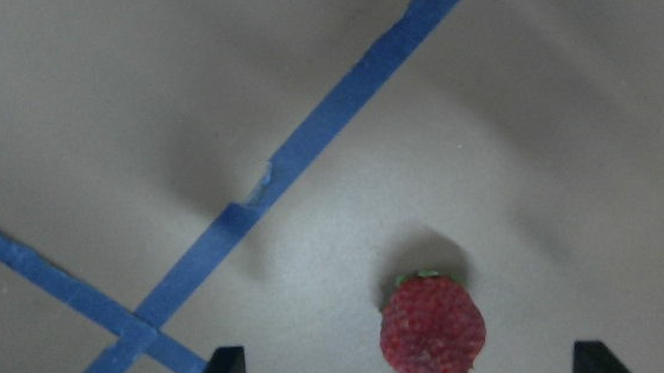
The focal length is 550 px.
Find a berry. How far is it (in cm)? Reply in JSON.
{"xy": [431, 326], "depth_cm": 15.1}
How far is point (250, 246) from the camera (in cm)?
16.5
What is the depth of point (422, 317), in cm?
15.2
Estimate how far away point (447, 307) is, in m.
0.154
